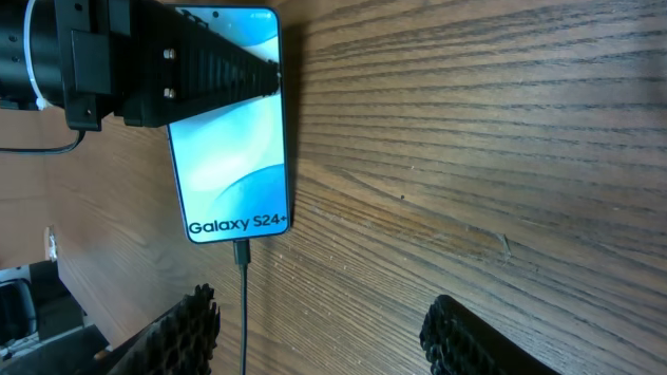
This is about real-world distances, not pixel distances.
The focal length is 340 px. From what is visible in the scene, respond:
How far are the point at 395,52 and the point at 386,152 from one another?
0.191 ft

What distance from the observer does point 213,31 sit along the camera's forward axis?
0.661 ft

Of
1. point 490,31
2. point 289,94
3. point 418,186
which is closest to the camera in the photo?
point 490,31

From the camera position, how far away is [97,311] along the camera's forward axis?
24.32 inches

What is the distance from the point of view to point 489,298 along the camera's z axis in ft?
0.607

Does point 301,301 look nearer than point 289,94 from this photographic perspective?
No

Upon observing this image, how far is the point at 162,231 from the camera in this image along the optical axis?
16.01 inches

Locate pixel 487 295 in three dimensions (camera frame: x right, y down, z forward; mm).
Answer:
(83, 58, 185)

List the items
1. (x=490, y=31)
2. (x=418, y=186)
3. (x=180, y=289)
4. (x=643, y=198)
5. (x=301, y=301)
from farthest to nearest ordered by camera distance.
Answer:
(x=180, y=289), (x=301, y=301), (x=418, y=186), (x=490, y=31), (x=643, y=198)

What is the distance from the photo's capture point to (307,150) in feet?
0.813

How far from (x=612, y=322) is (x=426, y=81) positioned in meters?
0.144

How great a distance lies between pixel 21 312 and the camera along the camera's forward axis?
205.1 centimetres

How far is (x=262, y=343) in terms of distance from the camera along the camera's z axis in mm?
315

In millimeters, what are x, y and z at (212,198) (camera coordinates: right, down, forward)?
(-85, 7, 241)

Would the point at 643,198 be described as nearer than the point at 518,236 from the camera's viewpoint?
Yes

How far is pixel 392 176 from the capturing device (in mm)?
210

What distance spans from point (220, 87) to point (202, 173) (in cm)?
6.6

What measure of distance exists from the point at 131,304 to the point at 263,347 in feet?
0.997

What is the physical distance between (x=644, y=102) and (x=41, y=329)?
289.7 cm

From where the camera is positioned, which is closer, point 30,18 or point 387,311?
point 30,18

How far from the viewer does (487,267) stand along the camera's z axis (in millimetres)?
183

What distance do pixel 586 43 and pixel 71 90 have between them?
0.226 meters

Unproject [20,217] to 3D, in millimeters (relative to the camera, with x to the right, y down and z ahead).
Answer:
(-651, 61, 699)
